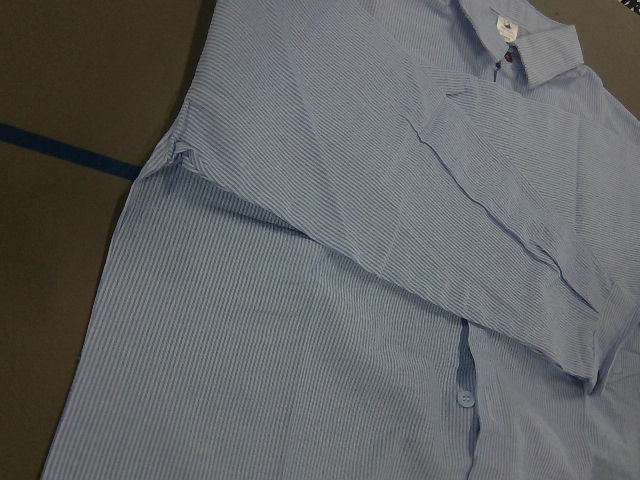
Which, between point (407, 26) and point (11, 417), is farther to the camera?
point (407, 26)

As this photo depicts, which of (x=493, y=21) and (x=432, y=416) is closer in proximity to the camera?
(x=432, y=416)

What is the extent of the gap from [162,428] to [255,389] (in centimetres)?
5.6

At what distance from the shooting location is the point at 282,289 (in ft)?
0.99

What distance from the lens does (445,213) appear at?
0.38m

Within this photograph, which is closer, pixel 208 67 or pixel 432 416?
pixel 208 67

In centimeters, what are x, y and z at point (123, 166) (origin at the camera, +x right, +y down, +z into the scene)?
(-12.0, -4.6, 28.3)

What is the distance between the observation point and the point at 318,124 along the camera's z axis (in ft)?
1.11

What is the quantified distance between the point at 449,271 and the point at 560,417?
161mm

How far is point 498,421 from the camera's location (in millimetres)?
349

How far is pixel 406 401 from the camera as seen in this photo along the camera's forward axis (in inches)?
12.61

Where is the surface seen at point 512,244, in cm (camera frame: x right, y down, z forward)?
(16.6, 0.1, 40.3)

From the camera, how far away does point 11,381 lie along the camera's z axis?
240 millimetres

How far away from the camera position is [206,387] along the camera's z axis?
27.3cm

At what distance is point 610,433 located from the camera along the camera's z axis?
16.30 inches

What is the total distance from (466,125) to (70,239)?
318mm

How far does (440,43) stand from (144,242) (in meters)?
0.31

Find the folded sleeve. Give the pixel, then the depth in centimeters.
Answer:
[450, 220], 37.9 centimeters
